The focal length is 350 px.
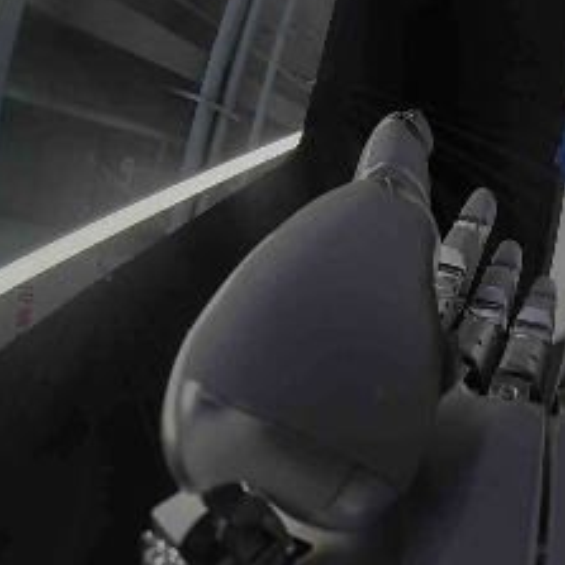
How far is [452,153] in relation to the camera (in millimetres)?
1045

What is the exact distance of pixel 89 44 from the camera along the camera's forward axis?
5.732 ft

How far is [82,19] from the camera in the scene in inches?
63.58

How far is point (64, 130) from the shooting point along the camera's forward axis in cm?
192.7

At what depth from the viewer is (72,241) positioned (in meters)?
1.486

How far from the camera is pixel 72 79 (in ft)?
5.836

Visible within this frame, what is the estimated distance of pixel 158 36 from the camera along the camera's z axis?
77.34 inches

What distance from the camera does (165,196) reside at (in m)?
1.760
